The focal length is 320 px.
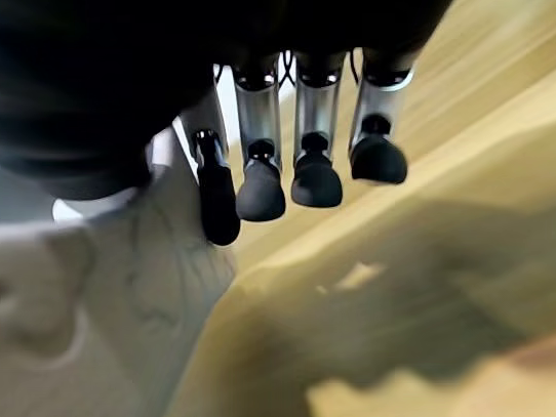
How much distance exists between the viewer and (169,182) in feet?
0.315

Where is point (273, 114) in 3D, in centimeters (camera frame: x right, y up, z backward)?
(-0.2, 3.5, -12.0)

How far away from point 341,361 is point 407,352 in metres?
0.027

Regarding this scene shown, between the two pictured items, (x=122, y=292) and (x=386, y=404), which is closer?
(x=122, y=292)

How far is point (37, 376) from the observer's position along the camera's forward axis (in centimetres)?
6.2

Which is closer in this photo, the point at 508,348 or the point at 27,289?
the point at 27,289

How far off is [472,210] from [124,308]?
155 mm

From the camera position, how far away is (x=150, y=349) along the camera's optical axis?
8.8cm

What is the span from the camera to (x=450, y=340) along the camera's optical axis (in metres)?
0.110

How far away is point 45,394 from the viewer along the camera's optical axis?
0.206ft

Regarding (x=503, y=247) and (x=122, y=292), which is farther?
(x=503, y=247)

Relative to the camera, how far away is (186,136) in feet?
0.406

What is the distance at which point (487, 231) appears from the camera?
14.4 cm

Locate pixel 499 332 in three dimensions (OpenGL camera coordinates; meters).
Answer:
(0.066, -0.037, -0.103)

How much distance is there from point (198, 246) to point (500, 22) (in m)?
0.193

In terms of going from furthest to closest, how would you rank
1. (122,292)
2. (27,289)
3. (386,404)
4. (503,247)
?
1. (503,247)
2. (386,404)
3. (122,292)
4. (27,289)

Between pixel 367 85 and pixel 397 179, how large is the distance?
0.032 m

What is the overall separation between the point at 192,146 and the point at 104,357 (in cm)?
7.5

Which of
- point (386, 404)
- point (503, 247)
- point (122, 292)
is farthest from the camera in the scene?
point (503, 247)

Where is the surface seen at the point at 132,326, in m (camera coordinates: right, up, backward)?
(-0.039, -0.032, -0.083)

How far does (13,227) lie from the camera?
5.6 cm

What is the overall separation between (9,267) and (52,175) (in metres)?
0.020

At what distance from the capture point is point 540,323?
0.321ft
